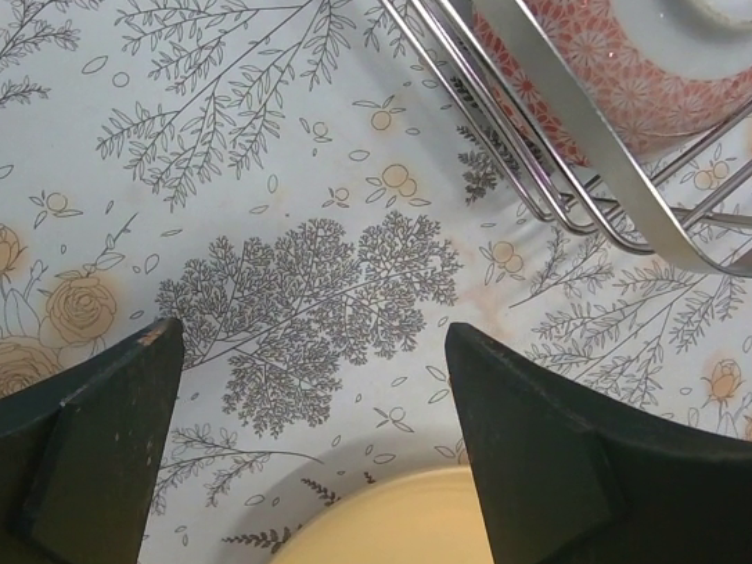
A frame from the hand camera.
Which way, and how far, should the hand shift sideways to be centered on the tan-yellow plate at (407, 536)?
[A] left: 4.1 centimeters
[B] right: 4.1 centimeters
B

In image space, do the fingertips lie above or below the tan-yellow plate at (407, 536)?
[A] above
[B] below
A

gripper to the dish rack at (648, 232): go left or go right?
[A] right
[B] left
A

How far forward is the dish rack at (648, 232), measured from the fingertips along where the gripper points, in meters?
0.013 meters.

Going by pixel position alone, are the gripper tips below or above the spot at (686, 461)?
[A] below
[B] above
B

